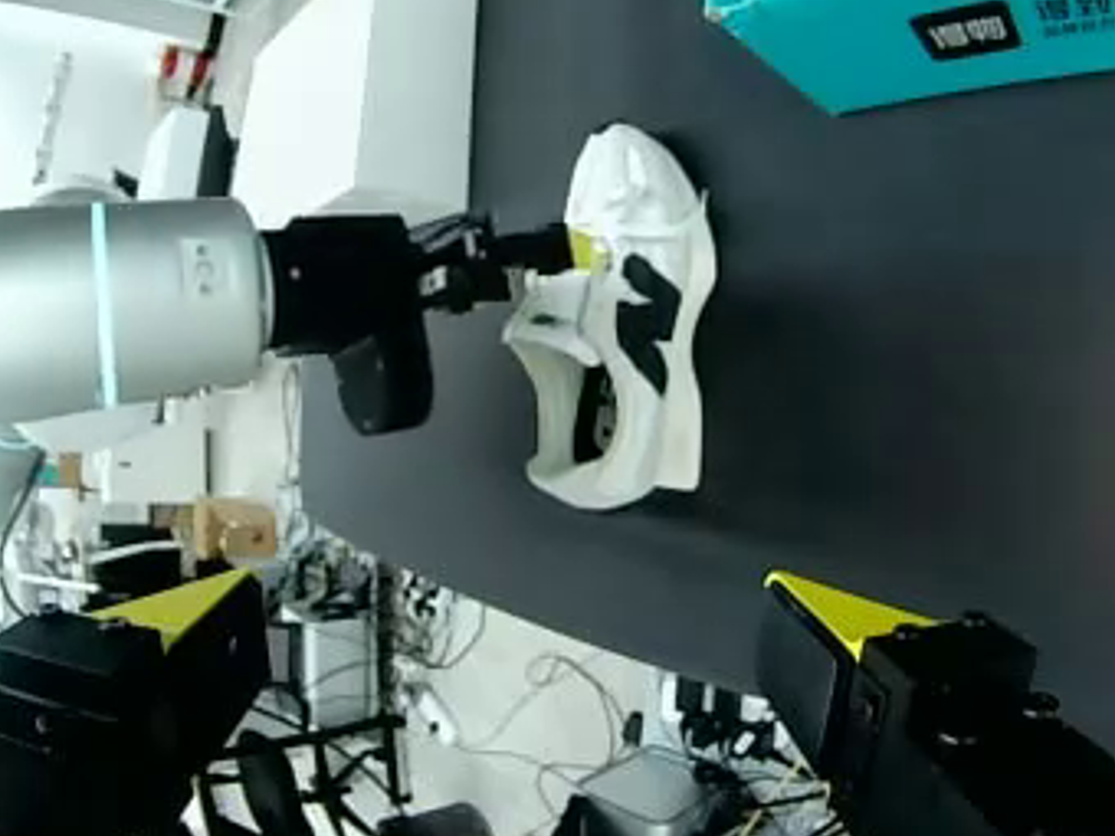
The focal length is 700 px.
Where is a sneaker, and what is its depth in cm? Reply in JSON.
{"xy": [601, 336], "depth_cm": 44.7}
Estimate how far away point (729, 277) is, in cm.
48.7
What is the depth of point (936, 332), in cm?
36.9
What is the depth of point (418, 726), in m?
1.980
